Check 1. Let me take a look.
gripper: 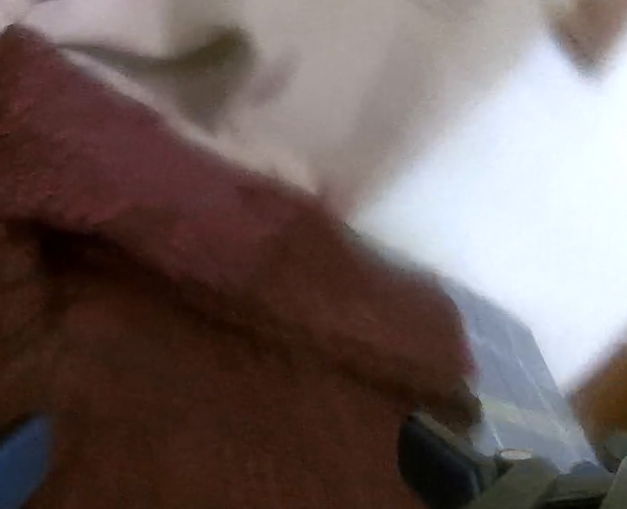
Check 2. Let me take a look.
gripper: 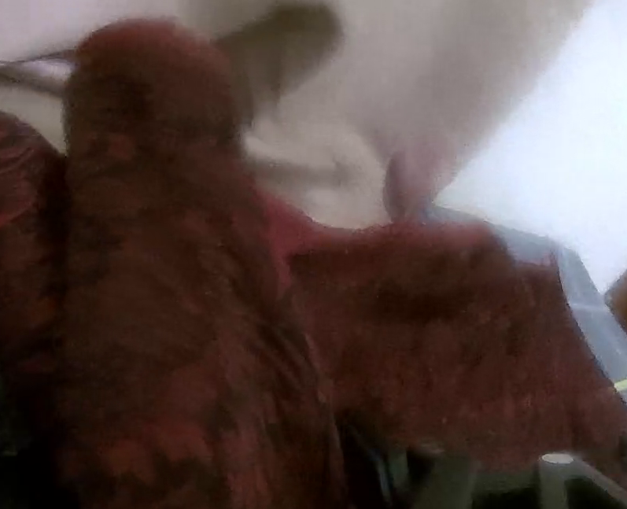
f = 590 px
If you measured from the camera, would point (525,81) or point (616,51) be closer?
I'd say point (525,81).
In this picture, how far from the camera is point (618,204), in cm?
Roughly 72.6 cm from the viewpoint.
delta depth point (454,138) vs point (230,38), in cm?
Approximately 14.7 cm.
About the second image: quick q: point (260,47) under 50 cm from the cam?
Yes
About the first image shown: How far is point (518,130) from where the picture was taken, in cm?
About 64.5 cm from the camera.
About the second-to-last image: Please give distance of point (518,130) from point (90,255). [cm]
Looks like 53.3 cm.
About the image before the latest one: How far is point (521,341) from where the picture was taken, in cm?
81.8 cm from the camera.
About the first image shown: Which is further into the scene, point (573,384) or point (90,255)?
The more distant is point (573,384).
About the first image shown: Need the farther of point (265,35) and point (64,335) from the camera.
That would be point (265,35).
